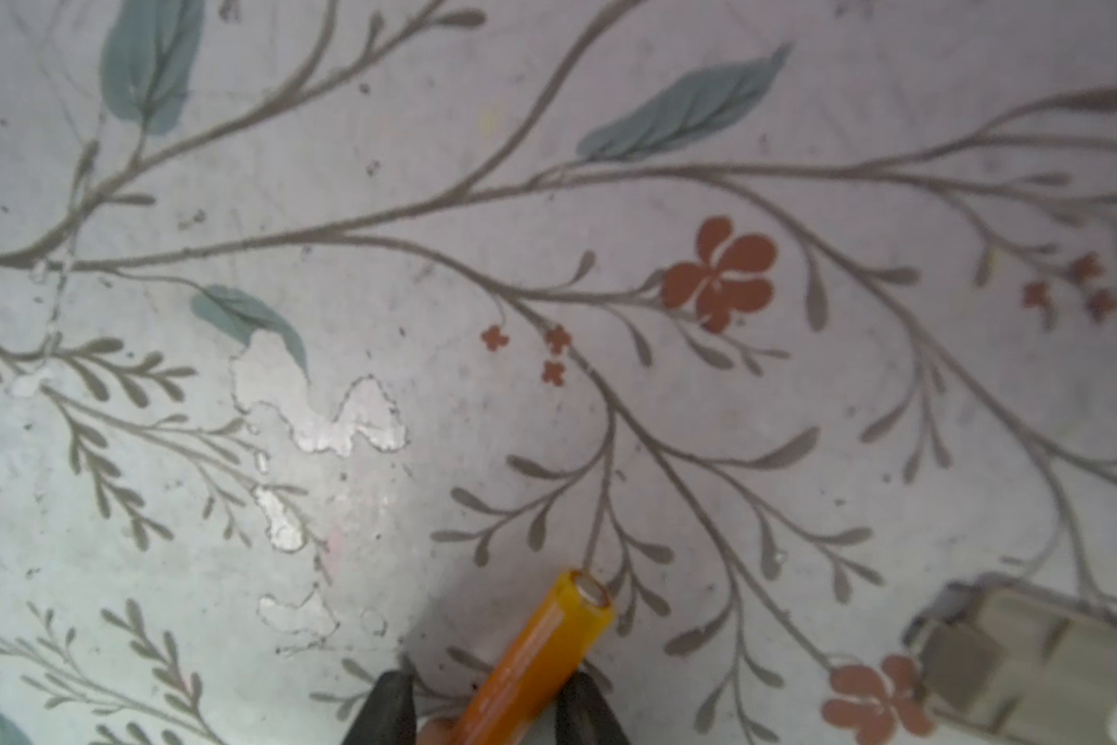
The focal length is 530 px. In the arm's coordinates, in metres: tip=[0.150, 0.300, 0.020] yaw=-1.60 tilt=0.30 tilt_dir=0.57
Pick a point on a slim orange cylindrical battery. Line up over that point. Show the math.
Slim orange cylindrical battery: pixel (573, 616)
Spot straight below the gripper: (480, 705)
Gap right in the image ~ 0.015 m
Gap up in the image ~ 0.019 m
Image right, in the arm's axes = (cos(yaw), sin(yaw)) = (cos(-1.60), sin(-1.60)) = (-0.029, -1.000)
Image up, in the arm's axes = (-sin(yaw), cos(yaw)) = (1.000, -0.029)
Move = gap right * image right + gap up * image up = 0.015 * (-0.029, -1.000) + 0.019 * (1.000, -0.029) = (0.019, -0.016) m
New position = tip + move = (0.150, 0.300) + (0.019, -0.016) = (0.169, 0.284) m
Distance to move = sqrt(0.019**2 + (-0.016)**2) = 0.025 m
Already lined up (within 0.02 m)? 0.025 >= 0.02, so no
